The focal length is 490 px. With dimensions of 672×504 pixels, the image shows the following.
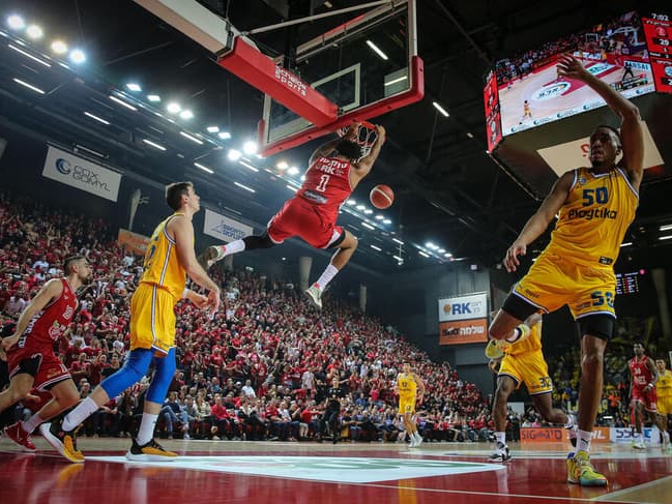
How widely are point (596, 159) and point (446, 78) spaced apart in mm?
10723

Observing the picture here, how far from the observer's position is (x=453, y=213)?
18528 mm

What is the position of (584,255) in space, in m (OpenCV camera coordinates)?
(1.52, 0.02, 3.04)

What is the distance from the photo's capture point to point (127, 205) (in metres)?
17.8

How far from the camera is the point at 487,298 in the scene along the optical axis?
971 inches

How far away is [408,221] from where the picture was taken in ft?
71.4

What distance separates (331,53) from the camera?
720cm

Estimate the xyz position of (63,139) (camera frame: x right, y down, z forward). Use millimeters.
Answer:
(-8556, -3545, 14994)

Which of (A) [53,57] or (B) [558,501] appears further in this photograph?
(A) [53,57]

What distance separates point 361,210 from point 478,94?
21.6ft

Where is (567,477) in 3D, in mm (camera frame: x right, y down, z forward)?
(1375, 1340, 2941)

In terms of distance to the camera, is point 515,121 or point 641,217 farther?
point 641,217

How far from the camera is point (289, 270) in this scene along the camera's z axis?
24.2 metres

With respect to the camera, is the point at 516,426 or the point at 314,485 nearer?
the point at 314,485

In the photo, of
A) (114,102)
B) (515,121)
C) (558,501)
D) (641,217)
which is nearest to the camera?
(558,501)

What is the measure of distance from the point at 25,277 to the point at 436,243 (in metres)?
17.4

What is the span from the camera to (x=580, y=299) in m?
3.01

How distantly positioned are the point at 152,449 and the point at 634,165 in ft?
12.5

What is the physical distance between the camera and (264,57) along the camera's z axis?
5.82 m

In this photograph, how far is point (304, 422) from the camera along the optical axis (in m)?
12.3

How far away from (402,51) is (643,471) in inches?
202

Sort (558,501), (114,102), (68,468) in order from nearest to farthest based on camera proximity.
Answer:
(558,501), (68,468), (114,102)

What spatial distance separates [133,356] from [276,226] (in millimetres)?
1807
